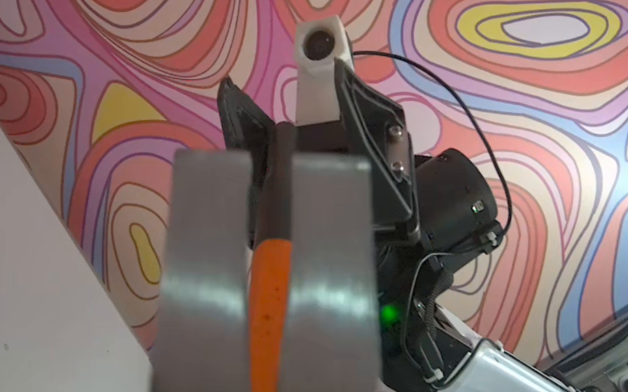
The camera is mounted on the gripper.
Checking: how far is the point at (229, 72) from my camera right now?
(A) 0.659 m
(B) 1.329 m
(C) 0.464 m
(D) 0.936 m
A
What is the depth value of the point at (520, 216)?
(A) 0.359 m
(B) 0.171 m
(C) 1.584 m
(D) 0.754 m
D
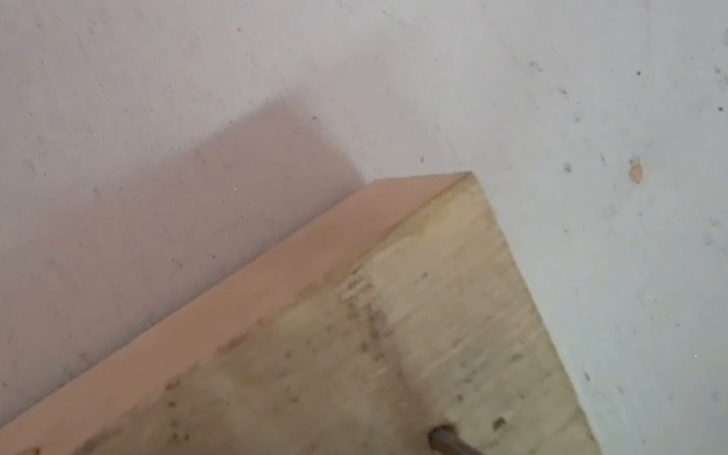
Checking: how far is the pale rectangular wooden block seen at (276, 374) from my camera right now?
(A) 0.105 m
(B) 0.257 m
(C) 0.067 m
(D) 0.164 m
A
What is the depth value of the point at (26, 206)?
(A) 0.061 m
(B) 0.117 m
B
